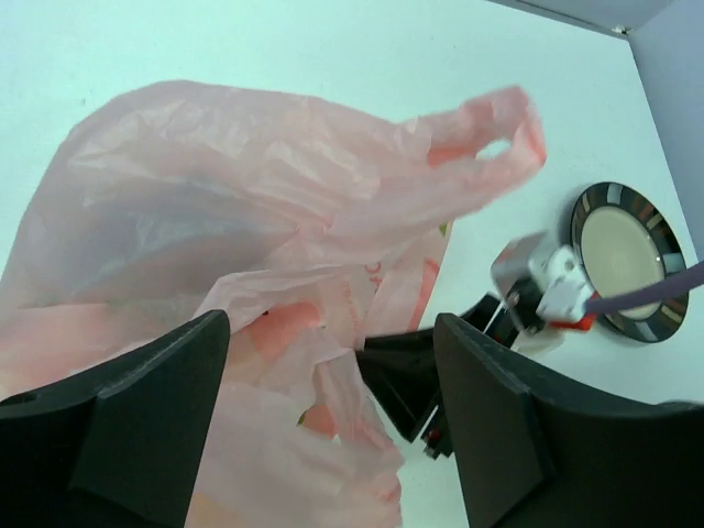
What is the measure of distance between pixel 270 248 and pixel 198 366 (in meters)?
0.205

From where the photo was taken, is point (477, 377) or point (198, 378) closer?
point (477, 377)

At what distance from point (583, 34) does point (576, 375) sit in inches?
21.80

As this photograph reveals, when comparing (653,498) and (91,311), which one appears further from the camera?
(91,311)

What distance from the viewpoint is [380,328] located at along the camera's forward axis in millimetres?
348

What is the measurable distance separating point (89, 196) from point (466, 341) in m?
0.290

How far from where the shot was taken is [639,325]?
54.1 centimetres

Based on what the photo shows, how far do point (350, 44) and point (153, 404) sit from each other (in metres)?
0.508

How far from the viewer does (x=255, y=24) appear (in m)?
0.460

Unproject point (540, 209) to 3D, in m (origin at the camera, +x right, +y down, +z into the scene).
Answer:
(0.249, -0.079, 0.550)

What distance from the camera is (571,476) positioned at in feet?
0.201

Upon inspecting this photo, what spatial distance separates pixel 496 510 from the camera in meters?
0.089

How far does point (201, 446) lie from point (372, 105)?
1.467 feet

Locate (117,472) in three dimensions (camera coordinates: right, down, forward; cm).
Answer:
(-4.2, 3.7, 7.8)

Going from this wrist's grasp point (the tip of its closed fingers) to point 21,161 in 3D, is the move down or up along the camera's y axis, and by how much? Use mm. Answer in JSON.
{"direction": "up", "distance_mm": 106}

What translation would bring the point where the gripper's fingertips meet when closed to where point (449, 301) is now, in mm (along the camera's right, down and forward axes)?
(115, 16, 313)

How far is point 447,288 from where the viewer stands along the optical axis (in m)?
0.465

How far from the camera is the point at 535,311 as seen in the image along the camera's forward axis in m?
0.206

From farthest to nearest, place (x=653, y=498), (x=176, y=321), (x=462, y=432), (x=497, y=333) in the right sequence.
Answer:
(x=176, y=321) > (x=497, y=333) > (x=462, y=432) > (x=653, y=498)

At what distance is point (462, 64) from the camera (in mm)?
565

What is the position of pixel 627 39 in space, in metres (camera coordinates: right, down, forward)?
(0.504, -0.416, 0.762)

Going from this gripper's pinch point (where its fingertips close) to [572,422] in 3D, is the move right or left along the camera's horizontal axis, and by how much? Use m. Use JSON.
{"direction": "right", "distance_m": 0.036}

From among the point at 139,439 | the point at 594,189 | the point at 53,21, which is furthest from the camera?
the point at 594,189

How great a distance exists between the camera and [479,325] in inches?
10.42

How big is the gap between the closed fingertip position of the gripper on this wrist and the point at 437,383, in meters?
0.148

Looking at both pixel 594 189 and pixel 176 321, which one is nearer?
pixel 176 321

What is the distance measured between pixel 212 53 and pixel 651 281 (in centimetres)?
62.1
